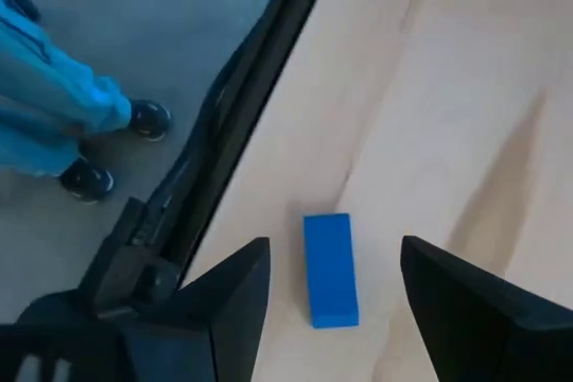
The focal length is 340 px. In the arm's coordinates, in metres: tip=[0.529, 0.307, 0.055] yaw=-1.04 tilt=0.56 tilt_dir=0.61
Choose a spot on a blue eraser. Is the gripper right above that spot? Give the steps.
Blue eraser: pixel (331, 270)
Where the gripper would land: (336, 252)
Error right in the image ≈ -0.002 m
Error up in the image ≈ -0.008 m
Image right, in the arm's axes = (cos(yaw), sin(yaw)) = (cos(-1.04), sin(-1.04)) = (0.506, -0.862)
Image up, in the arm's axes = (-sin(yaw), cos(yaw)) = (0.862, 0.506)
Move = error right × image right + error up × image up = -0.002 × (0.506, -0.862) + (-0.008) × (0.862, 0.506) = (-0.008, -0.002) m
Target = tip + move = (0.529, 0.307) + (-0.008, -0.002) = (0.521, 0.305) m
Distance to move = √((-0.008)² + (-0.002)²) = 0.008 m
Lined up (within 0.02 m)? 0.008 < 0.02, so yes
